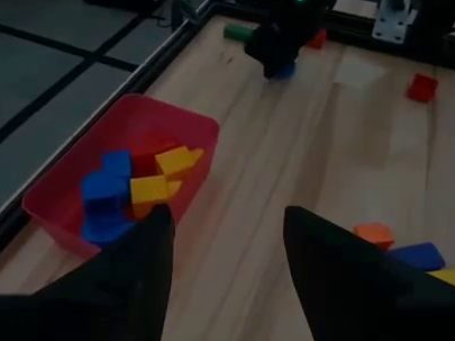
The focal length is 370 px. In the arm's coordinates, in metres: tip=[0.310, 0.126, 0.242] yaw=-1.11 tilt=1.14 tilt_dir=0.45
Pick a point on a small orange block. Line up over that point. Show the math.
Small orange block: at (374, 231)
Spot straight below the gripper: below the image
Error right in the image ≈ 0.159 m
Error up in the image ≈ 0.138 m
Image right, in the arm's axes = (cos(yaw), sin(yaw)) = (cos(-1.11), sin(-1.11)) = (0.445, -0.896)
Image up, in the arm's axes = (-sin(yaw), cos(yaw)) = (0.896, 0.445)
Move = error right × image right + error up × image up = 0.159 × (0.445, -0.896) + 0.138 × (0.896, 0.445) = (0.194, -0.081) m
Target = tip + move = (0.310, 0.126) + (0.194, -0.081) = (0.504, 0.045) m
Distance to move = √(0.194² + (-0.081)²) = 0.210 m
Already lined up (within 0.02 m)? 0.210 ≥ 0.02, so no
